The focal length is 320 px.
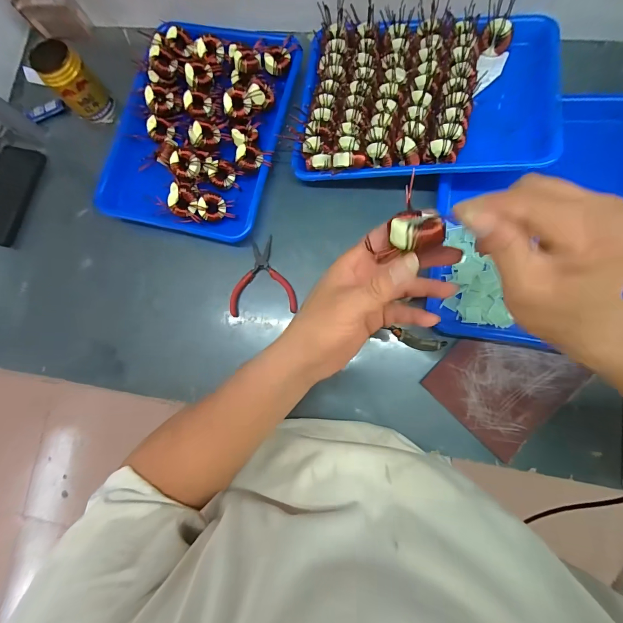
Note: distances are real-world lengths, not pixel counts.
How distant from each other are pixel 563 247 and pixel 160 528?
13.85 inches

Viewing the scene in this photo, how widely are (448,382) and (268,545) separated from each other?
0.927 ft

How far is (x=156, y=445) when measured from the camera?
1.019ft

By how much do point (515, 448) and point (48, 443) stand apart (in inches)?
67.08

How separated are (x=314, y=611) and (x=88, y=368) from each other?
459 mm

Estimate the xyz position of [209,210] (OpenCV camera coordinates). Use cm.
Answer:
(-14.6, -14.5, 45.3)

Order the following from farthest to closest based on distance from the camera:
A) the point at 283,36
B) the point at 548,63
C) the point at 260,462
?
1. the point at 283,36
2. the point at 548,63
3. the point at 260,462

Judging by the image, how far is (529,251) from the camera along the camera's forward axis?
0.639 feet

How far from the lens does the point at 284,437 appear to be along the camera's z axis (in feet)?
1.259

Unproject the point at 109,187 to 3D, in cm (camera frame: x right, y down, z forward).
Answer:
(-30.8, -18.9, 48.1)

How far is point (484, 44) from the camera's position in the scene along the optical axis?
0.434m

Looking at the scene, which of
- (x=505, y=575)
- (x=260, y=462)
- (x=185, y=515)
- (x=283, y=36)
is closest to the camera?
(x=505, y=575)

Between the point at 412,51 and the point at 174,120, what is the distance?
371 mm

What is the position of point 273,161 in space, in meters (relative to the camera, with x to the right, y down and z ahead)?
(-0.056, -0.217, 0.457)

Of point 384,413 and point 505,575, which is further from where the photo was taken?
point 384,413

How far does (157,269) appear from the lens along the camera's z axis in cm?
48.5

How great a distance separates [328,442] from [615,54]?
2.218ft

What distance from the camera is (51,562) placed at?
0.811 feet

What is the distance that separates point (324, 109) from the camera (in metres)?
0.431

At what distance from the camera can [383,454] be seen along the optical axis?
1.164ft

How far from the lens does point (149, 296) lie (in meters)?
0.489

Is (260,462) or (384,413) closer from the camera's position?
(260,462)

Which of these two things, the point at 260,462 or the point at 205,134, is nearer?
the point at 260,462
